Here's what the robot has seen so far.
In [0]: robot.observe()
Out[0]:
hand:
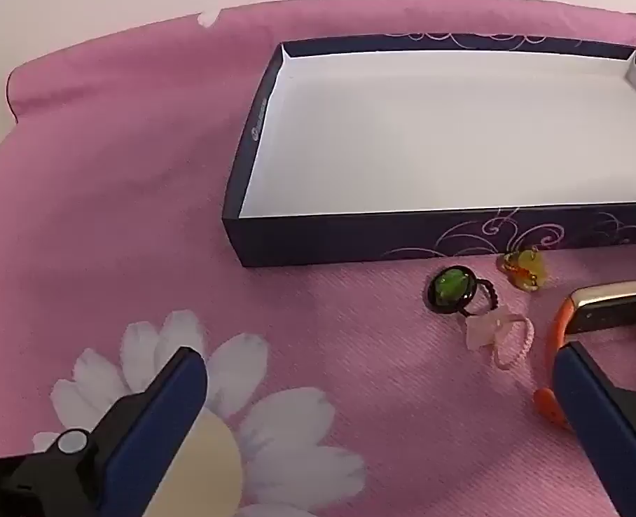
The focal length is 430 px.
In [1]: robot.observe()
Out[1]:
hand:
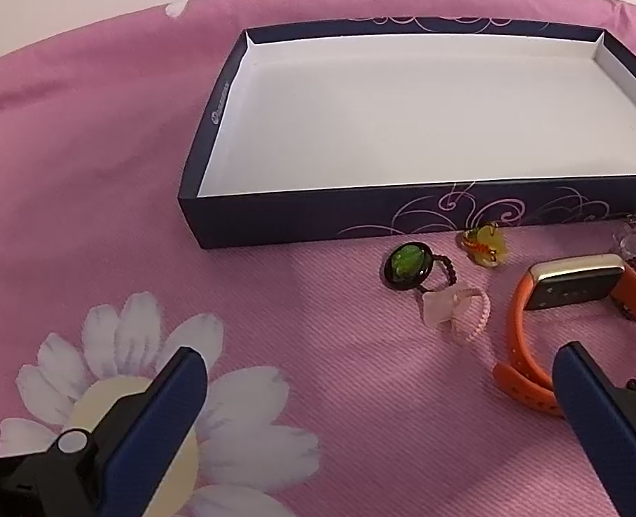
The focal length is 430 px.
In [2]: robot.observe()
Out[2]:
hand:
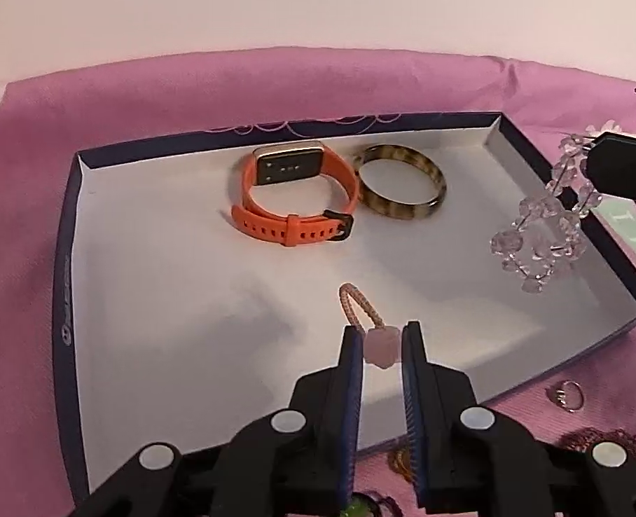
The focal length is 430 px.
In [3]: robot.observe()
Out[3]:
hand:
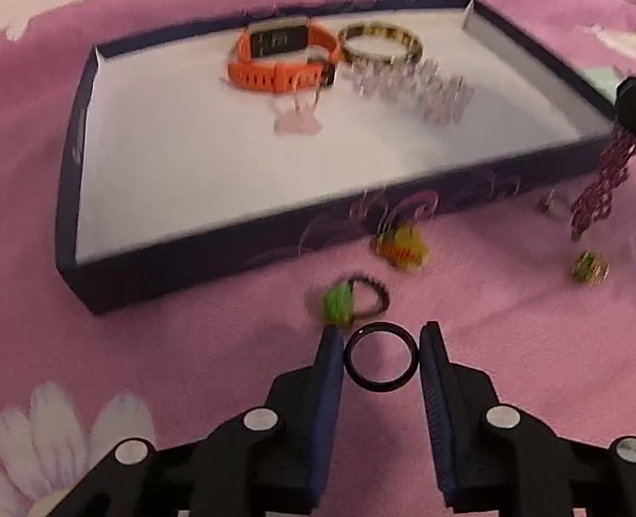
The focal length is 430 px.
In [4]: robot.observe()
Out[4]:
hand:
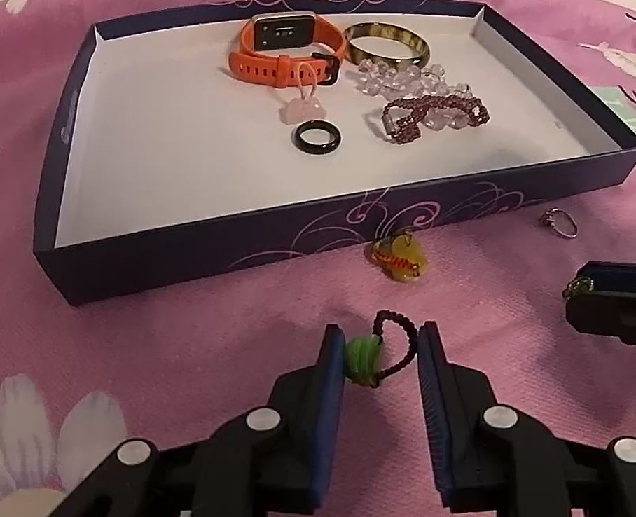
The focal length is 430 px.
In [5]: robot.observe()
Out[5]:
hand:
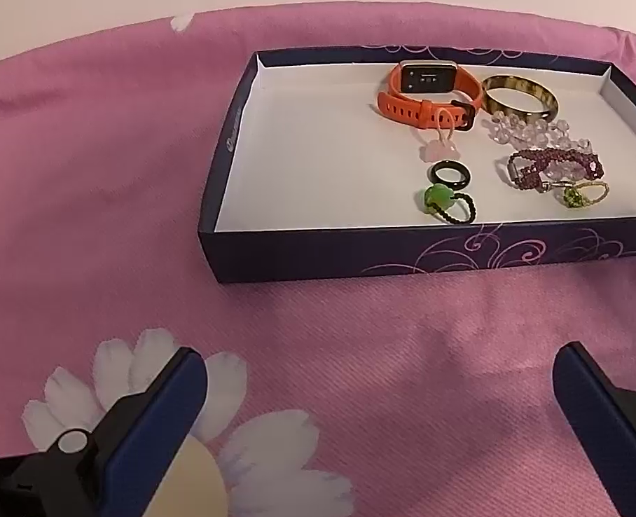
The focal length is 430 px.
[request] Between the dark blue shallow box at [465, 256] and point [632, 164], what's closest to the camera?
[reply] Out of the dark blue shallow box at [465, 256] and point [632, 164], closest to the camera is the dark blue shallow box at [465, 256].
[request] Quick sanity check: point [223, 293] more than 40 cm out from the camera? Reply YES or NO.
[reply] NO
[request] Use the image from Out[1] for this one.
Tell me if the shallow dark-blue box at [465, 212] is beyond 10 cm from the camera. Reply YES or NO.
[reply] YES
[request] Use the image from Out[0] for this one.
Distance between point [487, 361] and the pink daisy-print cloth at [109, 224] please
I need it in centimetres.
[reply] Measured point to point, point [487, 361] and the pink daisy-print cloth at [109, 224] are 21.5 cm apart.
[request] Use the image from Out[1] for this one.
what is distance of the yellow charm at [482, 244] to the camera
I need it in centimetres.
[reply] The depth of the yellow charm at [482, 244] is 17.1 cm.
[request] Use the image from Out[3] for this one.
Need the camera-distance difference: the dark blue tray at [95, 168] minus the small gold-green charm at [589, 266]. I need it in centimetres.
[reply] Subtracting the depth of the small gold-green charm at [589, 266] from that of the dark blue tray at [95, 168] gives 3.9 cm.
